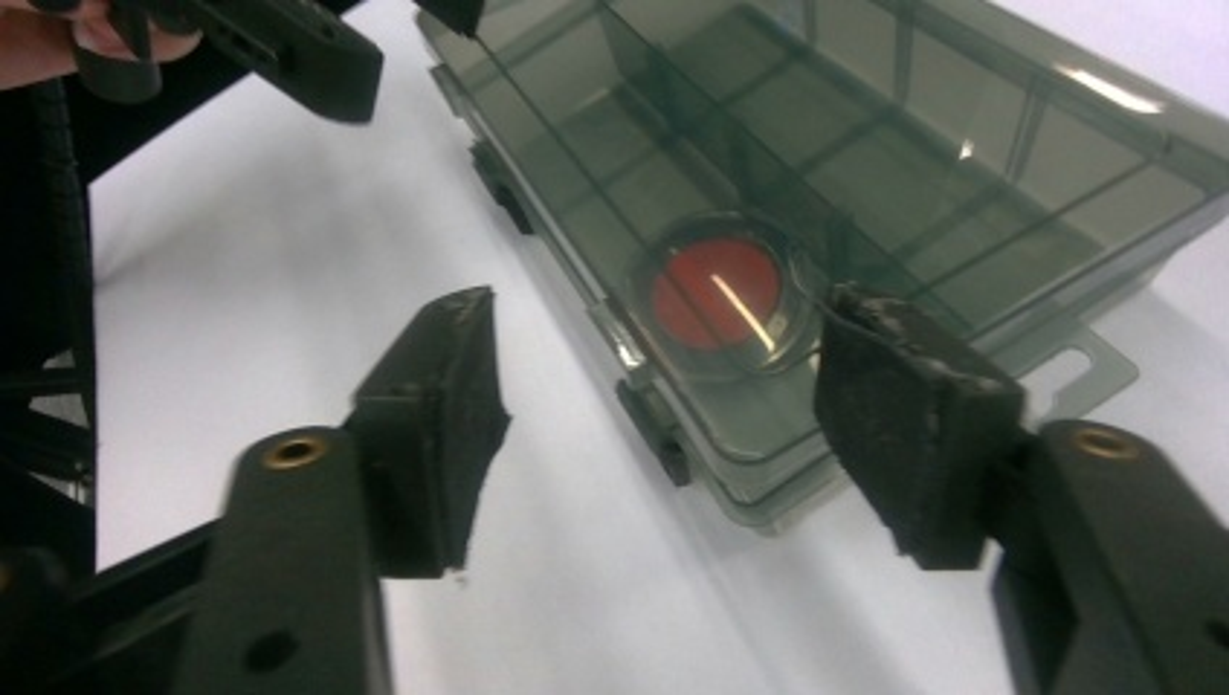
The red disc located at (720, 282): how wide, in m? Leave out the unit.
0.041
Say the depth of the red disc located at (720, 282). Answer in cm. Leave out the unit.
20.6
